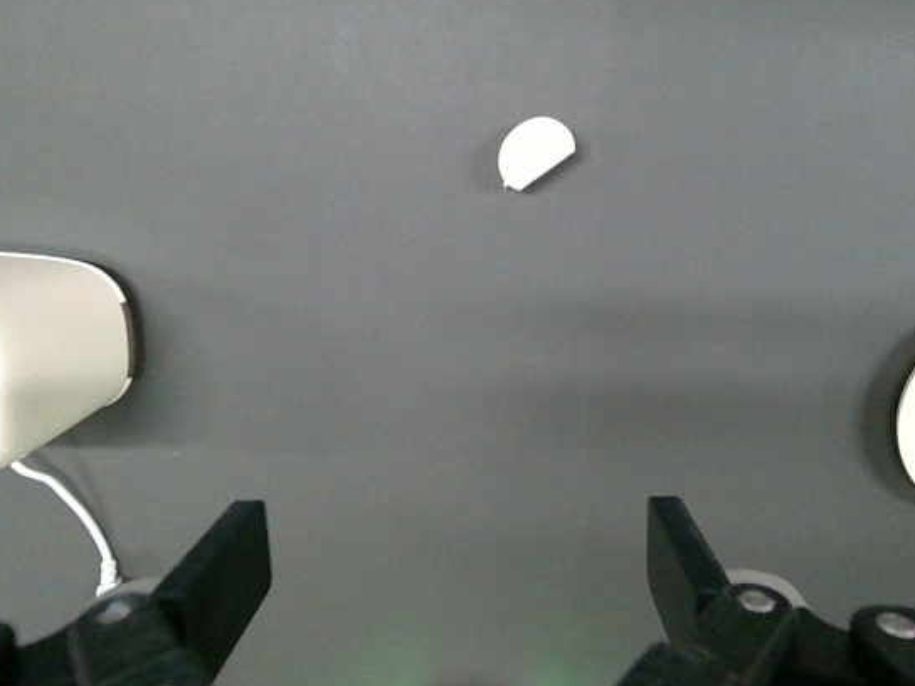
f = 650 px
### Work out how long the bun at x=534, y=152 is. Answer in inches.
It's 2.5 inches long.

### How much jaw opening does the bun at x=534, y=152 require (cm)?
Probably around 4.5 centimetres.

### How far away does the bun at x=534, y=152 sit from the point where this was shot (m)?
Around 0.509 metres.

